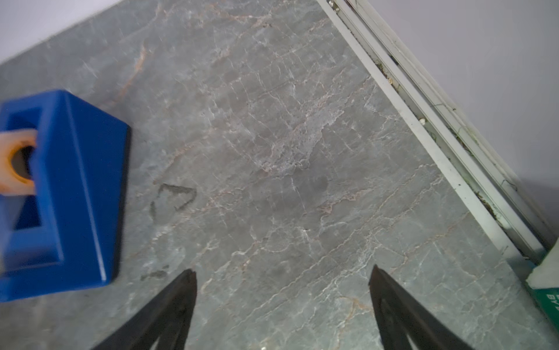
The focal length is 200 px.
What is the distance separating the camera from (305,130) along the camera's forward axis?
19.5cm

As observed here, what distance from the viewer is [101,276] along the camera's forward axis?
16.6 centimetres

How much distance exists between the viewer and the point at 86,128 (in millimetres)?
169

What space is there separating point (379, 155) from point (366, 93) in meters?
0.062

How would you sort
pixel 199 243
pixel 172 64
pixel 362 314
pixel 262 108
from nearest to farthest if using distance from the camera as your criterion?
pixel 362 314 → pixel 199 243 → pixel 262 108 → pixel 172 64

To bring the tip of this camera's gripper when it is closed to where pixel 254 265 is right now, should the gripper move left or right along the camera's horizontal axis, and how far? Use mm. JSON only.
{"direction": "left", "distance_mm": 23}

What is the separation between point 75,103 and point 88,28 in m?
0.198

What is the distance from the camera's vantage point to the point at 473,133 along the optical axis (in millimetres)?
175

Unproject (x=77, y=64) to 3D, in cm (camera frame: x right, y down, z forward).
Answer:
(-27.2, -12.8, 25.8)

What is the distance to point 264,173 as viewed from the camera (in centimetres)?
18.9

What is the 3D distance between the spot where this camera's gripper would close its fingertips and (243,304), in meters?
0.093

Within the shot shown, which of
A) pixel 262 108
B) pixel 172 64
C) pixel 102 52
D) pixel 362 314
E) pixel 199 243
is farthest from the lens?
pixel 102 52

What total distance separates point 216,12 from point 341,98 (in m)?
0.195

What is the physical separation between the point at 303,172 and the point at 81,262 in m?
0.193

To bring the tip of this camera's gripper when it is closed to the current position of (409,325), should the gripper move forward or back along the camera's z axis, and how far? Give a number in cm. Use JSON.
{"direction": "back", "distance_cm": 2.8}

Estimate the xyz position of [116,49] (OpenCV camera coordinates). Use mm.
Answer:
(-219, -146, 256)

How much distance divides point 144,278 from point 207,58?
0.226 m

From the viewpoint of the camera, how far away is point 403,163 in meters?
0.176

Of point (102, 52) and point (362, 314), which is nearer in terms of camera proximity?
point (362, 314)

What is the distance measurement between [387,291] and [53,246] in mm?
218

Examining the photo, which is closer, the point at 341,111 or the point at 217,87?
the point at 341,111

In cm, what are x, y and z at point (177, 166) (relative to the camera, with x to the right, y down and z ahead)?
(-10.9, -0.2, 20.2)

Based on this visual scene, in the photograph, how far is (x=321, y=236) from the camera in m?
0.169

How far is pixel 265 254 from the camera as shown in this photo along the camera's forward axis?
0.171m

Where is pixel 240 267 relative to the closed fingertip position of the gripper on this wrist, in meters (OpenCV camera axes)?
(-0.036, 0.030, 0.076)

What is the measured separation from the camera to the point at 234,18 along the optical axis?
0.245m

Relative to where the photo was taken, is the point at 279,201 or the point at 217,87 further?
the point at 217,87
